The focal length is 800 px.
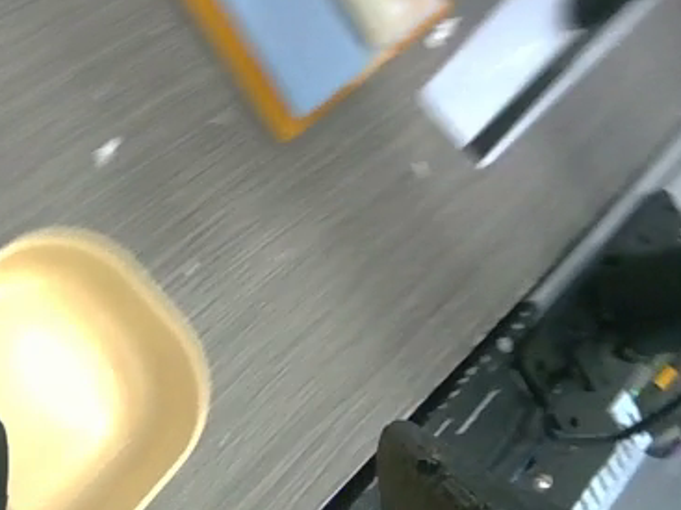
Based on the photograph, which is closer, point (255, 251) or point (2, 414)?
point (2, 414)

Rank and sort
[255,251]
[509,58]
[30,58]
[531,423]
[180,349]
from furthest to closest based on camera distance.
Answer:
1. [531,423]
2. [255,251]
3. [30,58]
4. [180,349]
5. [509,58]

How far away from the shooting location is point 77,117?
33.6 centimetres

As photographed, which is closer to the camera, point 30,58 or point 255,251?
point 30,58

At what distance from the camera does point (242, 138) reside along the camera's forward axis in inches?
15.25

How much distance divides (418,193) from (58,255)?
0.221m

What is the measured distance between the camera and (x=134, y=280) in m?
0.293

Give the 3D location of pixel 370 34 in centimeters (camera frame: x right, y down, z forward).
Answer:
(1.3, -11.5, 44.0)

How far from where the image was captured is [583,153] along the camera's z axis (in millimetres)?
553

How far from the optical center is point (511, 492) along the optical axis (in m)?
0.103

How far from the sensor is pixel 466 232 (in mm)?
471

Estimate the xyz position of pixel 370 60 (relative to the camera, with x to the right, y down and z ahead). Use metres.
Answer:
(0.013, -0.101, 0.439)

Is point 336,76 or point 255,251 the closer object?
point 255,251

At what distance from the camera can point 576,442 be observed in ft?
1.574

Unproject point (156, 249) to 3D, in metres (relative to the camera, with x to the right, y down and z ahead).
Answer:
(-0.081, -0.003, 0.346)

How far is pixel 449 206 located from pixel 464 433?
125 mm

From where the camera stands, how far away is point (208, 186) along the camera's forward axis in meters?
0.370

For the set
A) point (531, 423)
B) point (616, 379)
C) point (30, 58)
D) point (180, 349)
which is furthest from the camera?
point (616, 379)

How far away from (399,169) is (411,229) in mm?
33

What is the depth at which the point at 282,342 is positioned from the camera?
1.239 feet

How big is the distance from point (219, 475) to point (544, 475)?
8.02 inches

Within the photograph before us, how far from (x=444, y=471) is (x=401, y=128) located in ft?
1.176

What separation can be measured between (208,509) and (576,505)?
9.48 inches
